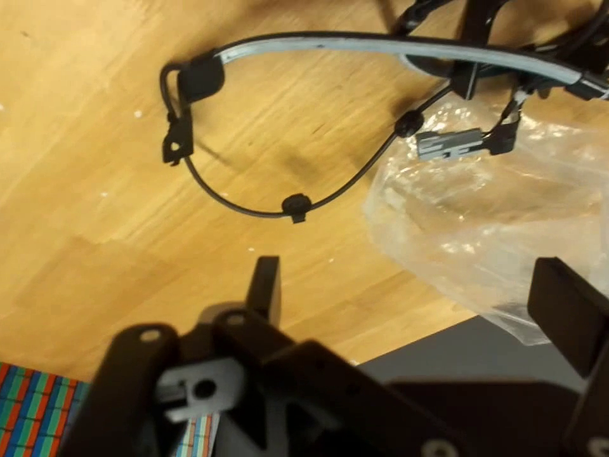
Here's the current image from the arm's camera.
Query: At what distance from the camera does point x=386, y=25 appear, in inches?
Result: About 10.7 inches.
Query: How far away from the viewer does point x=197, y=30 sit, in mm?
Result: Looks like 272 millimeters.
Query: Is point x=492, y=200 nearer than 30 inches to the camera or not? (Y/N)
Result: Y
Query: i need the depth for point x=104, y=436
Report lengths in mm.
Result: It's roughly 79 millimeters from the lens.
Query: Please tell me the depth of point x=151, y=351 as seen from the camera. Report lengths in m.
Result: I'd say 0.100 meters.
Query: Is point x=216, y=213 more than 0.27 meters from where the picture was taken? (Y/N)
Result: Y
